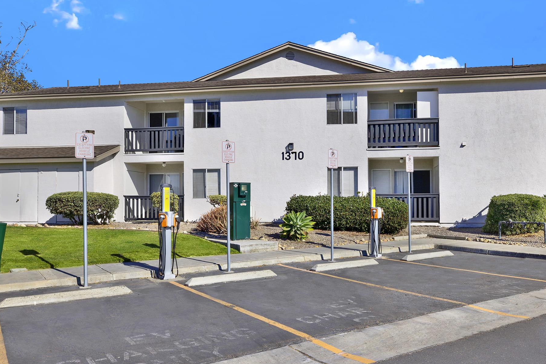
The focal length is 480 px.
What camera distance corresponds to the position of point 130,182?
23.0 m

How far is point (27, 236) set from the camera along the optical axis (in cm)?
1602

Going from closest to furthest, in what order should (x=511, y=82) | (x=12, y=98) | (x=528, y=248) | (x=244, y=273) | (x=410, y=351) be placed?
(x=410, y=351), (x=244, y=273), (x=528, y=248), (x=511, y=82), (x=12, y=98)

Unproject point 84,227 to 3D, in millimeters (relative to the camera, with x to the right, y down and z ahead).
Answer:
(-3397, 834, 8934)

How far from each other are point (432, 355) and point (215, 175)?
17.4 m

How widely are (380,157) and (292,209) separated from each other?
495 cm

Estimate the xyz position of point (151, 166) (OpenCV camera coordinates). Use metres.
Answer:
(-5.97, -0.73, 24.22)

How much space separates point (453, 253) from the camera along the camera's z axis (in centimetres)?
1374

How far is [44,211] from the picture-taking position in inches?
854

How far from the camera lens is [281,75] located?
24950 mm

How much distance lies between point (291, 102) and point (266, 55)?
180 inches

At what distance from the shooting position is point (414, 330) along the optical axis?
6.20 meters

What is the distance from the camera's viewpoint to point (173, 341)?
5.99 metres

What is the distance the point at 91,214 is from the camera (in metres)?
19.7

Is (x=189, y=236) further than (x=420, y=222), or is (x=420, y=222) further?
(x=420, y=222)

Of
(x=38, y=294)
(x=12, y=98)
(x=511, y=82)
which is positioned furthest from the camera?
(x=12, y=98)

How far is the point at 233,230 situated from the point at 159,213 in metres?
5.55

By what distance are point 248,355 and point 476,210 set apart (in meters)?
17.1

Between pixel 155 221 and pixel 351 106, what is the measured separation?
10251mm

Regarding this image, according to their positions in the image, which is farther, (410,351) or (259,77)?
(259,77)

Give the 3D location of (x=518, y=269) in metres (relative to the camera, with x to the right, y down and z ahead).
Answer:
(5.73, 2.04, 10.82)

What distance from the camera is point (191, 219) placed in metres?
22.1

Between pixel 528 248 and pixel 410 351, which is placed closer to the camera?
pixel 410 351
